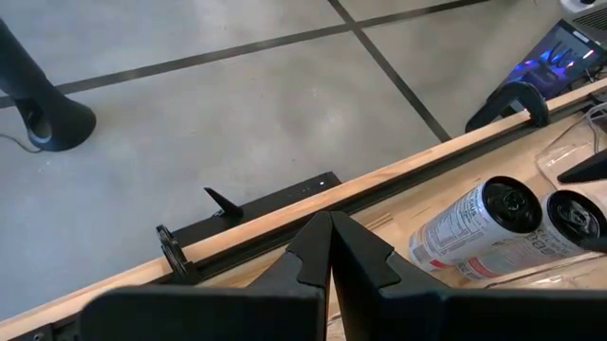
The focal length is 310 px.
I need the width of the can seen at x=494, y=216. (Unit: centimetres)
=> 5 cm
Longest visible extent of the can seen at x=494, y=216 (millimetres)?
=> 148 mm
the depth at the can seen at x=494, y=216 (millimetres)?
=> 256 mm
